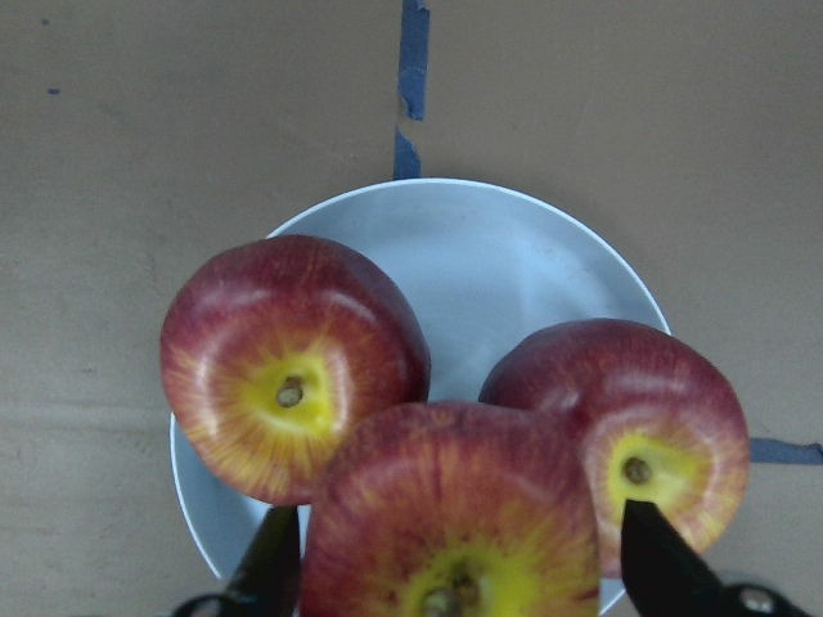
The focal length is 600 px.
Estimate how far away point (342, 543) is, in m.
0.109
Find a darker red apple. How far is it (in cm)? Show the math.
Position in the image: (289, 339)
Opposite edges: (190, 441), (381, 271)
Apparent span = √((381 - 190)² + (441 - 271)²) = 256 px
Real span ≈ 6.8 cm
Depth = focal length · real span / apparent span = 600 · 6.8 / 256 = 15.9 cm
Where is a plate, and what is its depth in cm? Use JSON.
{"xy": [493, 266], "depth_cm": 21.7}
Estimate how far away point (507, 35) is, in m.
0.213
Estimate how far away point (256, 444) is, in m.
0.155
